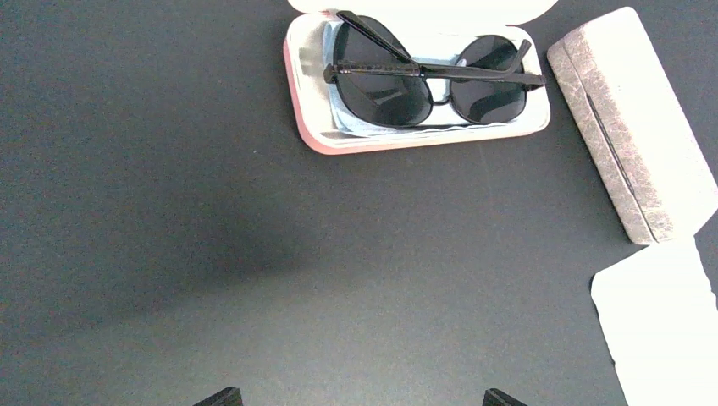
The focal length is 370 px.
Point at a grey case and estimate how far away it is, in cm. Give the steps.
Pixel: (626, 112)
Opposite edges: (586, 24), (684, 236)
Size in the image = sqrt((684 - 586)^2 + (236 - 24)^2) = 234 px
Actual size: about 15.4 cm
Depth = focal length * actual size / size in the image = 370 * 15.4 / 234 = 24.4 cm
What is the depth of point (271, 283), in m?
0.168
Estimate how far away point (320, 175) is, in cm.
18.5
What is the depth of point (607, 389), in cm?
23.9
